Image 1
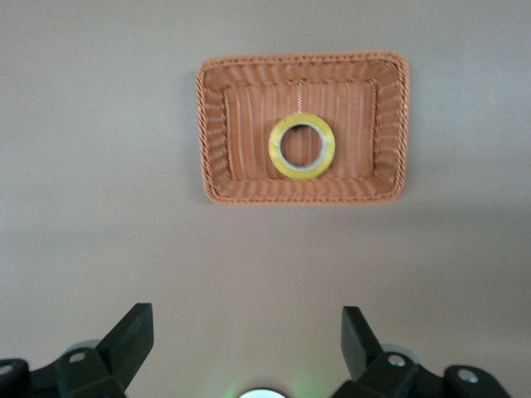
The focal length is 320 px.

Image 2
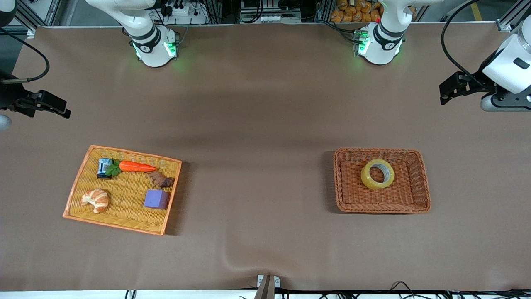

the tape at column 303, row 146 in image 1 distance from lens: 59.6cm
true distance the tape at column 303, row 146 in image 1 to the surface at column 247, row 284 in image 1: 30.1cm
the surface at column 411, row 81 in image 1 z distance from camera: 56.4cm
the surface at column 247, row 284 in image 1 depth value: 66.2cm
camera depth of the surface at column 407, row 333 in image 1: 66.2cm
